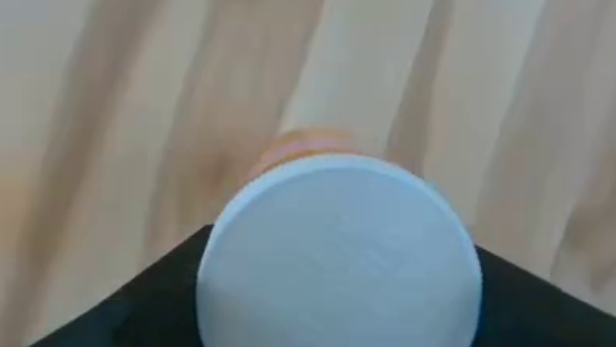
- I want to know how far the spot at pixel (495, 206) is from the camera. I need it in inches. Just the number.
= 8.8
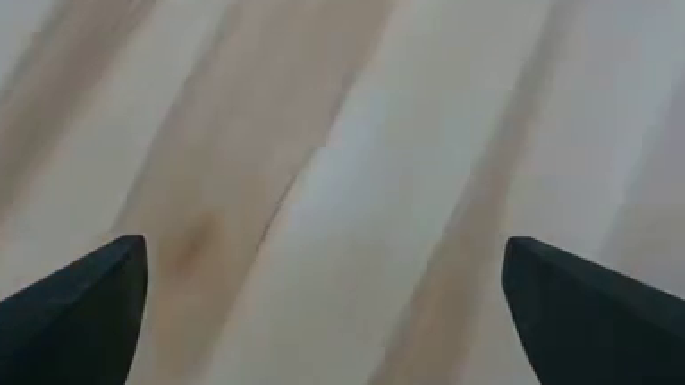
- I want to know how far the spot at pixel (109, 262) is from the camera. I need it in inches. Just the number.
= 3.5
